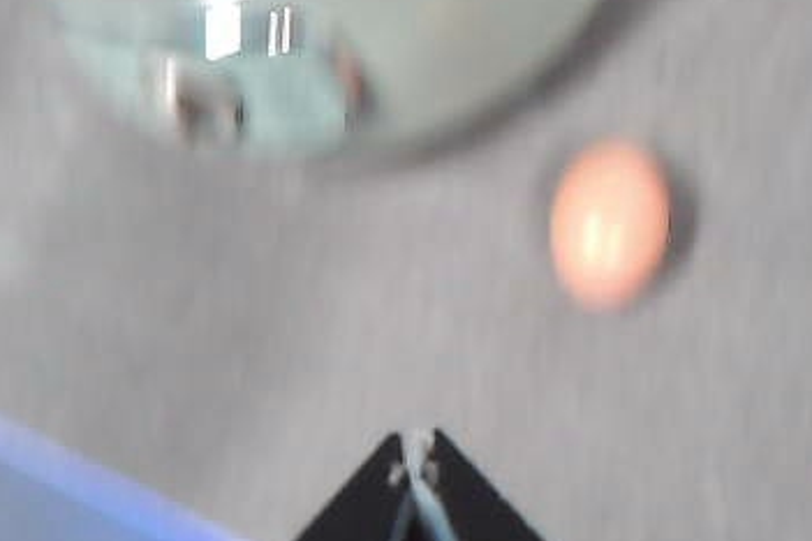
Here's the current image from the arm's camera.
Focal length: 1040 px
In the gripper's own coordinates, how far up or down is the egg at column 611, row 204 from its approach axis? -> 0.045 meters down
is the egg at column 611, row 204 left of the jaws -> no
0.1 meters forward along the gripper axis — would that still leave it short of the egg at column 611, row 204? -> yes
